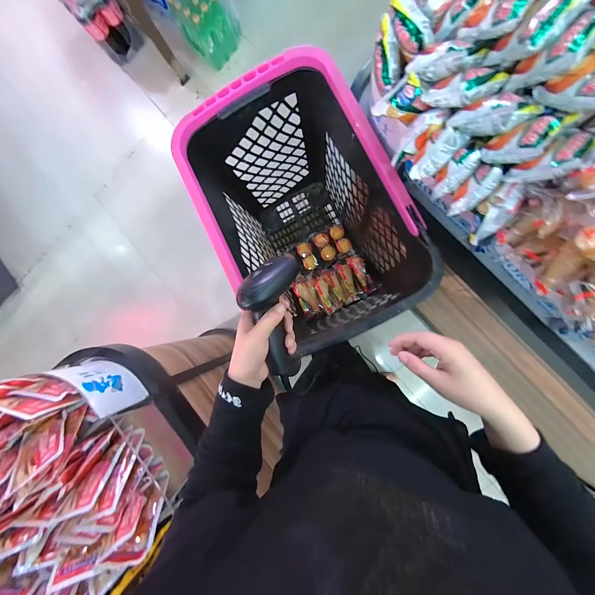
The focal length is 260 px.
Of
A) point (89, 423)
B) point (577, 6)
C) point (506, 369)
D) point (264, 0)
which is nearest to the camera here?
point (577, 6)

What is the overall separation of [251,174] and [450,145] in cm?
58.2

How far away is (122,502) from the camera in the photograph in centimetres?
45.3

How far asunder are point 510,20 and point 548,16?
0.121 ft

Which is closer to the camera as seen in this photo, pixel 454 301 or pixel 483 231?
pixel 483 231

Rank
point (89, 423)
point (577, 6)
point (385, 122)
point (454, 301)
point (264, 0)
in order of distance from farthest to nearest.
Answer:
point (264, 0) > point (454, 301) > point (89, 423) > point (385, 122) > point (577, 6)

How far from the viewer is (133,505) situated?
461mm

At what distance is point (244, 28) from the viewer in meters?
1.500

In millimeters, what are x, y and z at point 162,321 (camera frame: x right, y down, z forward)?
(-770, 134, 1496)

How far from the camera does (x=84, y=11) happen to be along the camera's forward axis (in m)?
1.269

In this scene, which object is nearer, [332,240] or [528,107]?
[528,107]

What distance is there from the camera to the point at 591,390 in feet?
1.599

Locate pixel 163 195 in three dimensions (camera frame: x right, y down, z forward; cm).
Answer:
(-78.0, -59.5, 153.5)

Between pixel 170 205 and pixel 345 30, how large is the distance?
1.280 meters

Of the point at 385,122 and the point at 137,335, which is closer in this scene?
the point at 385,122

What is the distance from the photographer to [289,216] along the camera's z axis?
0.981m

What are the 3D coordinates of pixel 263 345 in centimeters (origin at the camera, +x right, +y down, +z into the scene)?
(-4.1, 5.8, 31.6)

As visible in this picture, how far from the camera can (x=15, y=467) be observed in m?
0.441

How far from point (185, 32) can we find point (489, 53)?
1576 millimetres

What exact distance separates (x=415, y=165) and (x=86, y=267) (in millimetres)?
1886

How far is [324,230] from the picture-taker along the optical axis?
0.945 m

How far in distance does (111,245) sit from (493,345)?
1.796 metres

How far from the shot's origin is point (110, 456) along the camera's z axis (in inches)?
18.97
